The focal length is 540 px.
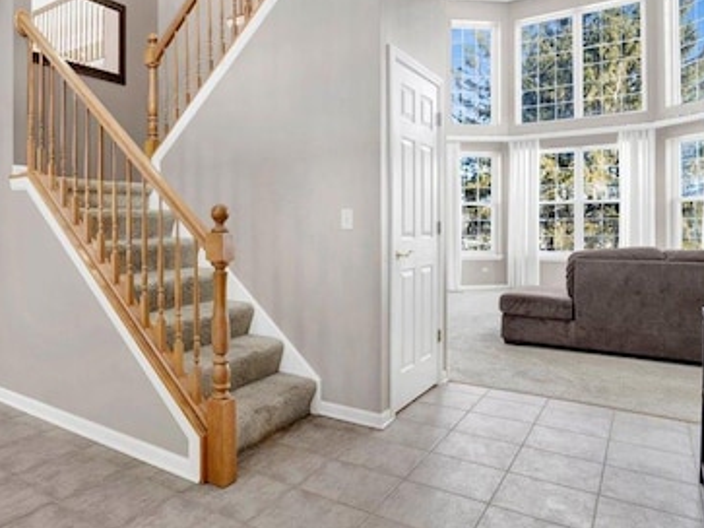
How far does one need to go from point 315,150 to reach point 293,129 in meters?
0.21

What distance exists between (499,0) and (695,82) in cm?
316

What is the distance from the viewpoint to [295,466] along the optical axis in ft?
8.69

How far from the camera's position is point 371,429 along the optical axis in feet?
10.5

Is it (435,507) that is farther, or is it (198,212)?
(198,212)

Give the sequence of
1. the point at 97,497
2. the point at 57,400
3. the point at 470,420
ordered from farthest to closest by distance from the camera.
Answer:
the point at 470,420 → the point at 57,400 → the point at 97,497

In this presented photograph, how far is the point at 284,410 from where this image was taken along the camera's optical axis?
3.07m

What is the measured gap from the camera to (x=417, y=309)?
371cm

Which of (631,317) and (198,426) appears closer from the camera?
(198,426)

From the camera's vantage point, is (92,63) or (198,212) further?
(92,63)

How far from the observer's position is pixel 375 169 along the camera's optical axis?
3.11 meters

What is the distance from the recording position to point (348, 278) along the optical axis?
128 inches

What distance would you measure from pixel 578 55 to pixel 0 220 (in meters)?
9.00

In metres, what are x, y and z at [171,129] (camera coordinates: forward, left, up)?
(3.79, 1.33, 1.00)

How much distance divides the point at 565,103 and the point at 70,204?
8590 mm

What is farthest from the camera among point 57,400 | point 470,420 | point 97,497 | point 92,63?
point 92,63

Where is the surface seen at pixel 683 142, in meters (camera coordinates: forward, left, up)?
(8.57, -4.48, 1.73)

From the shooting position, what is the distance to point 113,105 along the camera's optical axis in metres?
4.88

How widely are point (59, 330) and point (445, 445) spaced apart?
220 cm

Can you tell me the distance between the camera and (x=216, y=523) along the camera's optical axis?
211 centimetres

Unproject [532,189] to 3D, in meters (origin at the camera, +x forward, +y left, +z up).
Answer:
(9.65, -2.84, 1.27)

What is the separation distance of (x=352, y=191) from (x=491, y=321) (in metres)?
4.08

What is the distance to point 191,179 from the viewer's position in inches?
147
